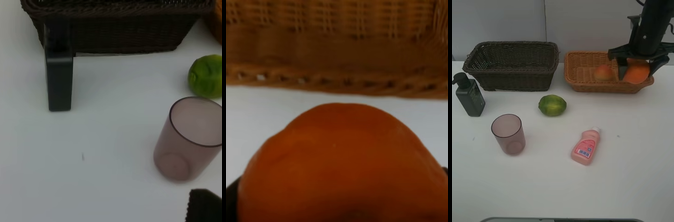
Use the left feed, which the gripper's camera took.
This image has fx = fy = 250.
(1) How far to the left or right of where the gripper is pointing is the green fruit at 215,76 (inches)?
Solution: right 8.5 in
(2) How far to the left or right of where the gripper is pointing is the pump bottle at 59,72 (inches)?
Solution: left 1.0 in
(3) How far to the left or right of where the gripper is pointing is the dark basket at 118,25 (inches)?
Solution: right 2.8 in
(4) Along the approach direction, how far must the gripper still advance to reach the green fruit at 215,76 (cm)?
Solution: 29.7 cm
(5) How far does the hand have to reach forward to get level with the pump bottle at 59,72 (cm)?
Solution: 24.8 cm
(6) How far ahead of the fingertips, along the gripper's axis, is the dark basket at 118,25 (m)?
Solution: 0.359 m
